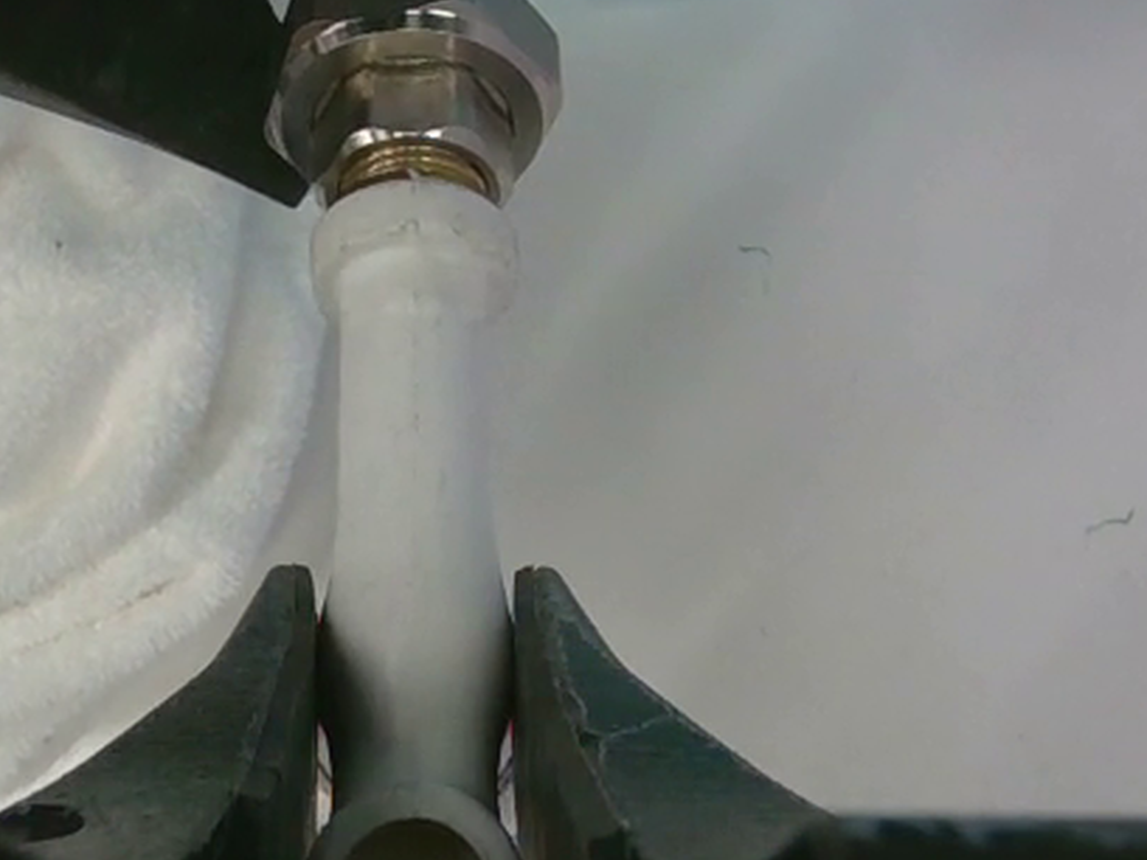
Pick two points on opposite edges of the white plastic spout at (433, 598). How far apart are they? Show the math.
Real span ≈ 1.9 cm
Edge pixels: (327, 598), (504, 598)
Span in the image = 504 - 327 = 177 px
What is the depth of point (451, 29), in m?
0.158
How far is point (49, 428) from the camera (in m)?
0.304
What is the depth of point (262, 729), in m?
0.093
